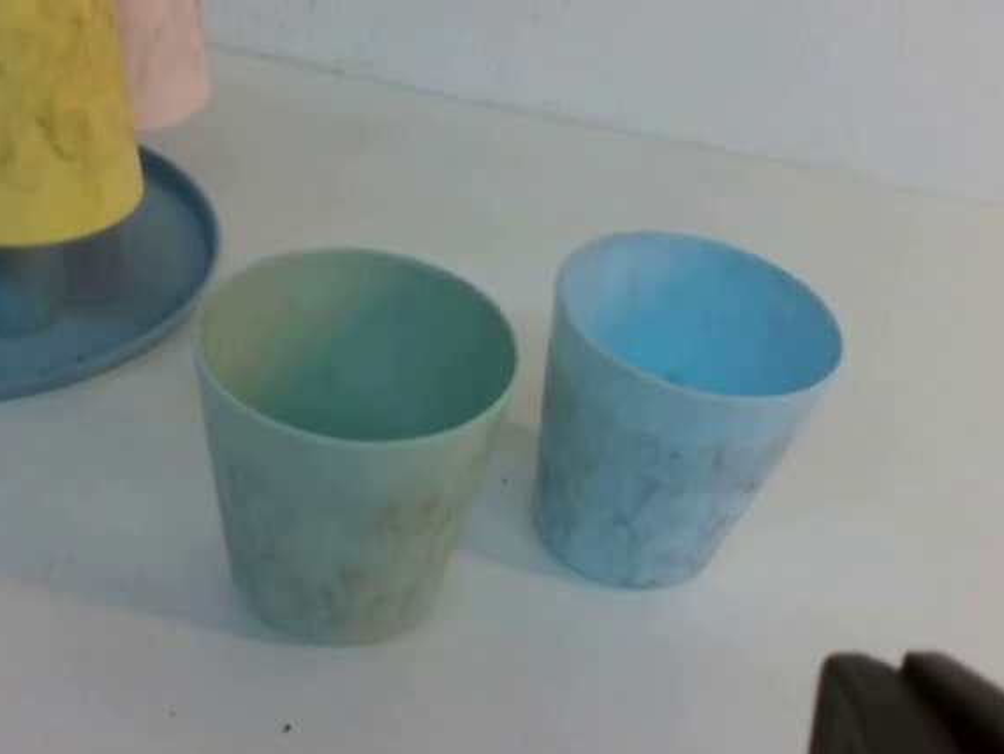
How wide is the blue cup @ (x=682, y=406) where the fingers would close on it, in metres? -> I'd estimate 0.069 metres.
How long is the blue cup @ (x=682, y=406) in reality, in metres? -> It's about 0.105 metres long.
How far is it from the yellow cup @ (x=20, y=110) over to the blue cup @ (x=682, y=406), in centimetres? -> 19.2 centimetres or so.
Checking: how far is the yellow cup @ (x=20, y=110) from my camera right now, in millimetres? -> It's about 288 millimetres away.
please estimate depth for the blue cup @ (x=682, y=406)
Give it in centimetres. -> It's 26.3 centimetres away.
